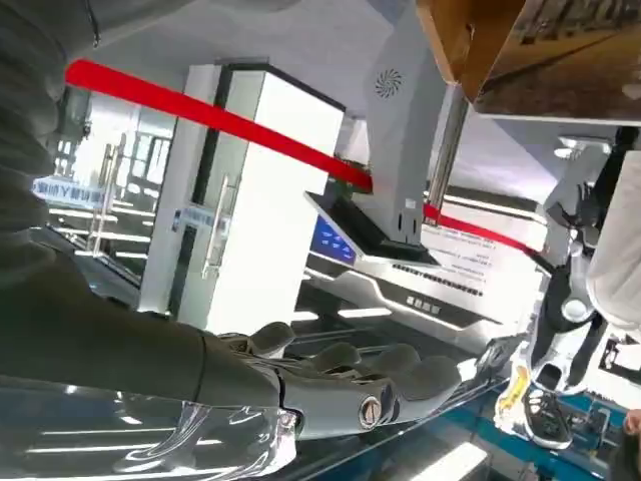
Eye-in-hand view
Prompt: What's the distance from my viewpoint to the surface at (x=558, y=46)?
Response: In camera coordinates, the surface at (x=558, y=46) has a depth of 3.1 in.

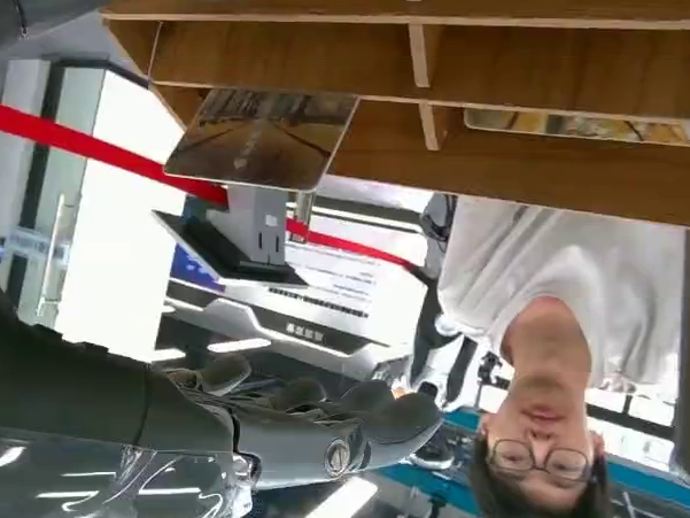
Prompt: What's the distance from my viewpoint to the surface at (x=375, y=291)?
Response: In camera coordinates, the surface at (x=375, y=291) has a depth of 290.6 in.

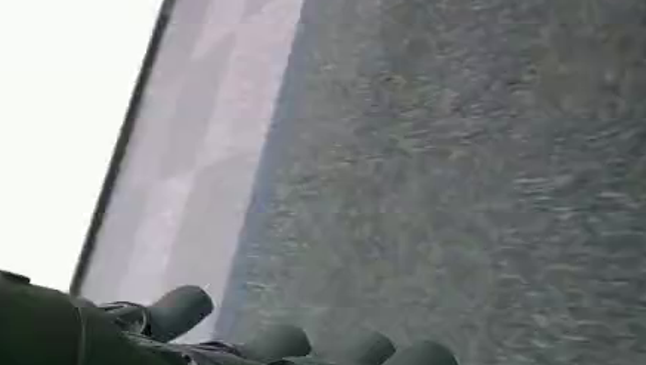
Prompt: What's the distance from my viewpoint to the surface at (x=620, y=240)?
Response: In camera coordinates, the surface at (x=620, y=240) has a depth of 25.6 in.

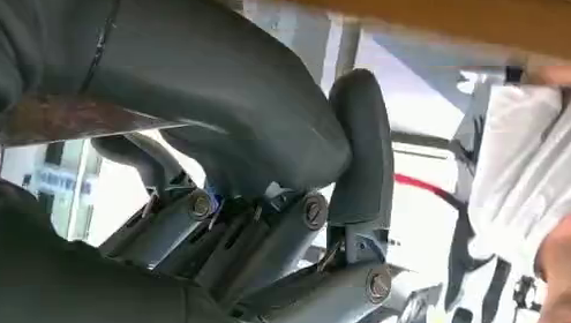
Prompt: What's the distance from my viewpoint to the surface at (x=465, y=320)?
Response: In camera coordinates, the surface at (x=465, y=320) has a depth of 71.1 in.

